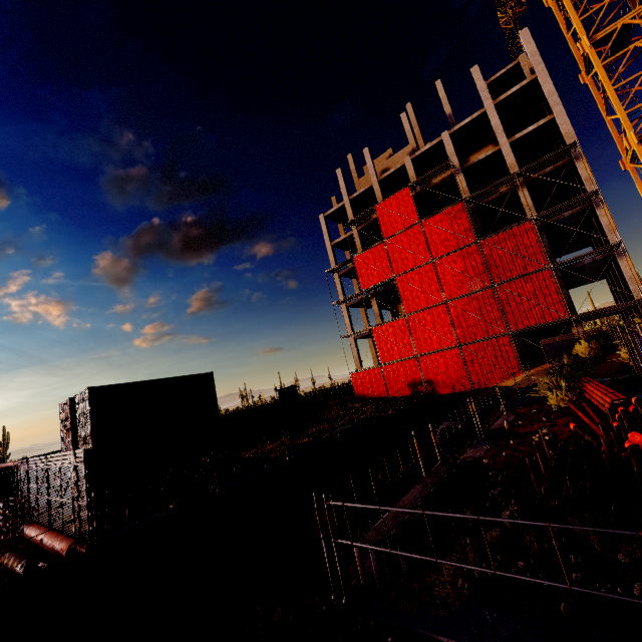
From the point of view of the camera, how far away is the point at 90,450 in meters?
12.5

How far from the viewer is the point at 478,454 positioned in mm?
9539

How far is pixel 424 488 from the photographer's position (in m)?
6.55

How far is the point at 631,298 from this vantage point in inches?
996

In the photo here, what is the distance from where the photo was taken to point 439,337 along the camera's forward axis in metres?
28.9

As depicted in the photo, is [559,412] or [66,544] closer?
[66,544]

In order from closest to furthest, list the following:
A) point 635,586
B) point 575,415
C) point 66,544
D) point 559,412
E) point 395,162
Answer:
point 635,586, point 66,544, point 575,415, point 559,412, point 395,162

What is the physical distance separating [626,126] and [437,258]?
16.1 meters

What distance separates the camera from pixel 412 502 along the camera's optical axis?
601 centimetres

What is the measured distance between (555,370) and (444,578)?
15.8 metres

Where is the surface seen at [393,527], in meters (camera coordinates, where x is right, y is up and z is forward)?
(1.18, -3.34, 5.21)

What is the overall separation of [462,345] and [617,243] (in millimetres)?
12692

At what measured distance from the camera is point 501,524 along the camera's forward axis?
5.36m

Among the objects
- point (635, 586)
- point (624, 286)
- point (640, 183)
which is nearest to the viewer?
point (635, 586)

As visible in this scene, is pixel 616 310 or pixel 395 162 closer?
pixel 616 310

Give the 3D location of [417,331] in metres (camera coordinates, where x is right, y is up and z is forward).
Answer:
(9.11, -0.99, 30.20)

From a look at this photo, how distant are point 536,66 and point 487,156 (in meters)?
7.06

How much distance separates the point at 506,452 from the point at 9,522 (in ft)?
59.6

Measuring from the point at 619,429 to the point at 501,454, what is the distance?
280 cm

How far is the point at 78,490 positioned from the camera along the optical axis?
9914 mm

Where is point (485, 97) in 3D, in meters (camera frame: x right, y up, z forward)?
(14.61, 19.88, 28.59)

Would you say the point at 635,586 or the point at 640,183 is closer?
the point at 635,586

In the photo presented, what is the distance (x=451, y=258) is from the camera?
1115 inches
